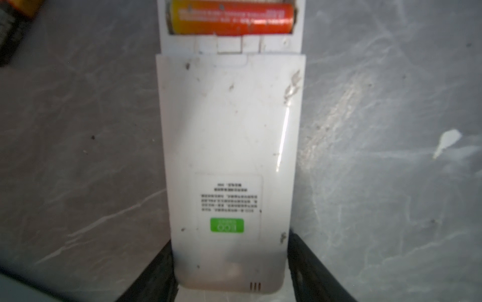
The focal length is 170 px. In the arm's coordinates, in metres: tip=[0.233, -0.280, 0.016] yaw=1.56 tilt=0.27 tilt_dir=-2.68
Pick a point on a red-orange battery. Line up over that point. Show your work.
Red-orange battery: pixel (232, 18)
Spot straight below the gripper: (233, 246)
Error right in the image ≈ 0.001 m
Error up in the image ≈ 0.100 m
Image right, in the arm's axes = (cos(yaw), sin(yaw)) = (cos(1.56), sin(1.56)) = (0.011, 1.000)
Image up, in the arm's axes = (-sin(yaw), cos(yaw)) = (-1.000, 0.011)
Move = error right × image right + error up × image up = 0.001 × (0.011, 1.000) + 0.100 × (-1.000, 0.011) = (-0.100, 0.002) m
New position = tip + move = (0.233, -0.280) + (-0.100, 0.002) = (0.133, -0.278) m
Length of the move = √((-0.100)² + 0.002²) = 0.100 m
Already lined up (within 0.02 m)? 0.100 ≥ 0.02, so no
